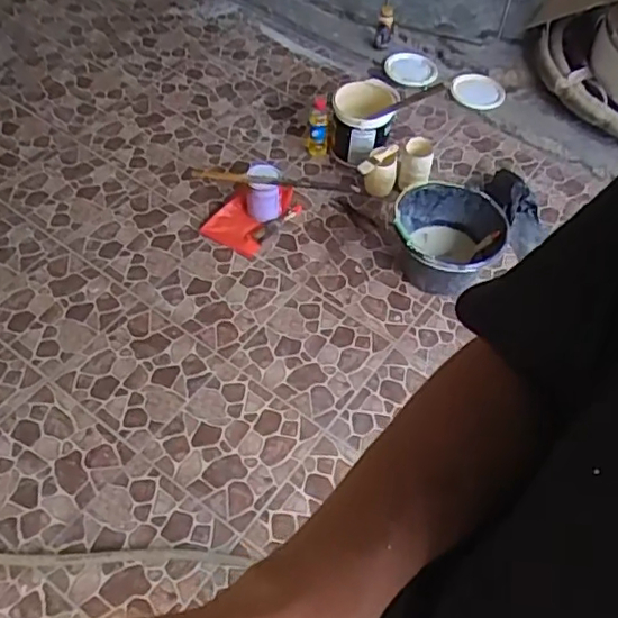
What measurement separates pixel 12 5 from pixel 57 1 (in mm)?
163

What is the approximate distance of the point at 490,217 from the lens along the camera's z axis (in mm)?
1805

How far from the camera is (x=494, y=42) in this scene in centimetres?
235.8

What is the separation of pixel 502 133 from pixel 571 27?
0.48 m

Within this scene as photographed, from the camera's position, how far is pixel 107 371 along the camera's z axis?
5.346 ft

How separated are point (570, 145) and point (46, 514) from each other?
5.851 ft

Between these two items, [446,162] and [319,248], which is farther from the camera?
[446,162]

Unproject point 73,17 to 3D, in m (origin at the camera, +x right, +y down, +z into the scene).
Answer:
(-0.825, -1.022, 2.378)

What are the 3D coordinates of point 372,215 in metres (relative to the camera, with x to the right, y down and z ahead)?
(0.182, -0.269, 1.942)

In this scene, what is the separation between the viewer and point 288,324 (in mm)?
1707

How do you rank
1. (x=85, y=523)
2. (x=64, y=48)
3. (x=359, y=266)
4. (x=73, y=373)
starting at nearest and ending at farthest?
1. (x=85, y=523)
2. (x=73, y=373)
3. (x=359, y=266)
4. (x=64, y=48)

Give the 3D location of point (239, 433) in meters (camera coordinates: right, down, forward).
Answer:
(-0.155, 0.279, 1.543)

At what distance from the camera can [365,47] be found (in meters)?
2.36

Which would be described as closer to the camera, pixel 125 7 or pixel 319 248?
pixel 319 248

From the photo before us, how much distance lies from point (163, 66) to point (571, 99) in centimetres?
133.3

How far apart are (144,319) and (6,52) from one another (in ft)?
4.04

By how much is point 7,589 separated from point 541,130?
1.91 m

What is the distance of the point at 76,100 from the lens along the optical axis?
2138 mm

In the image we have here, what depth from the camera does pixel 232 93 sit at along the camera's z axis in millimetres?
2167

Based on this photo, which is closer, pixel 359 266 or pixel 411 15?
pixel 359 266

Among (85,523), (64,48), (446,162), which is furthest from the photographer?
(64,48)

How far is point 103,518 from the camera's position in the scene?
1.44 meters

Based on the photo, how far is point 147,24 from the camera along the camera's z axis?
2.41 m
